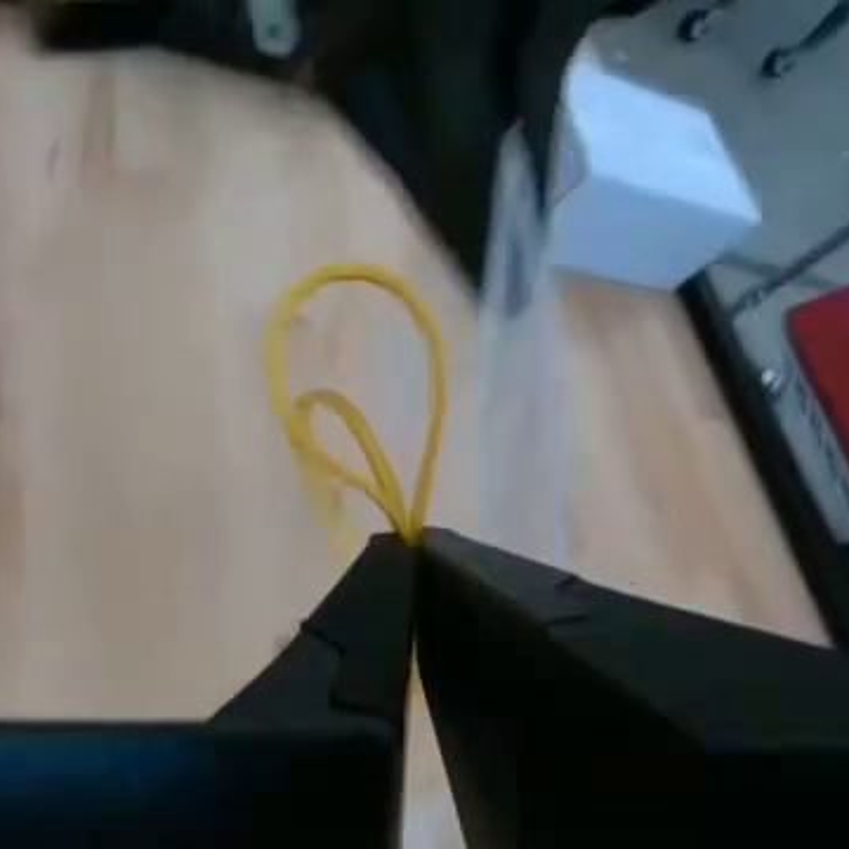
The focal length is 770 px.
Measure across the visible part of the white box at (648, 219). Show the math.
Real span ~ 12.3 cm
Edge pixels: (638, 285), (668, 98)
Span in the image = sqrt((668 - 638)**2 + (285 - 98)**2) = 189 px
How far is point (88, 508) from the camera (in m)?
0.286
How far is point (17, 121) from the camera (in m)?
0.356
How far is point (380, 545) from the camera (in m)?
0.098
